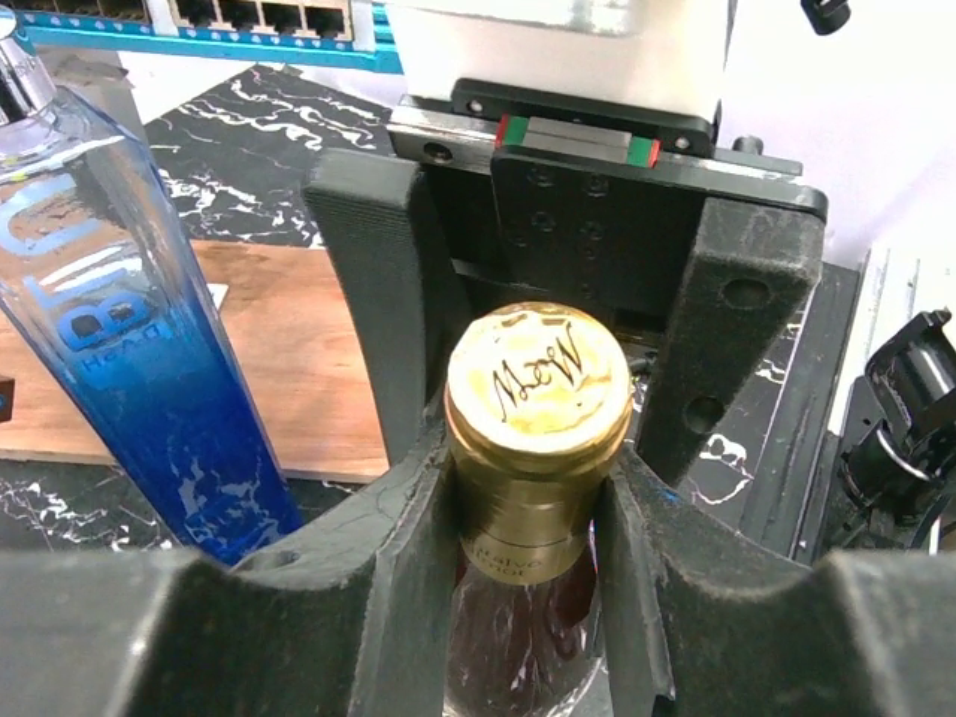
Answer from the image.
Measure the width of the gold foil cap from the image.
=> 2.7 cm
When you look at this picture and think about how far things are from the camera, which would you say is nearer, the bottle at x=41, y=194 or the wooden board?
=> the bottle
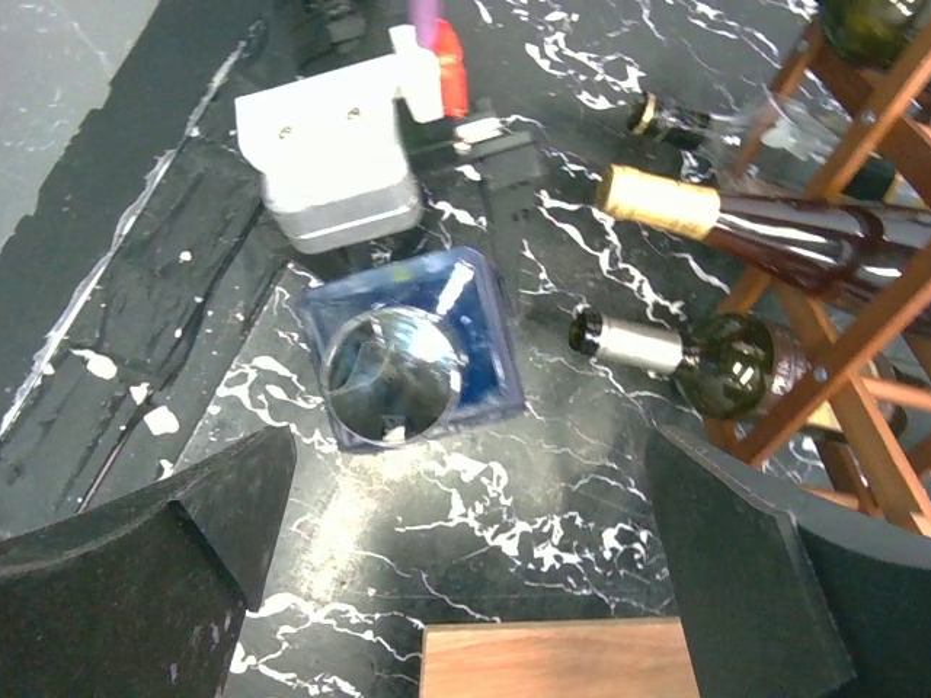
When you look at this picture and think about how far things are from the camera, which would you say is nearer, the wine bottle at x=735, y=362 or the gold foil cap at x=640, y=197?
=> the gold foil cap
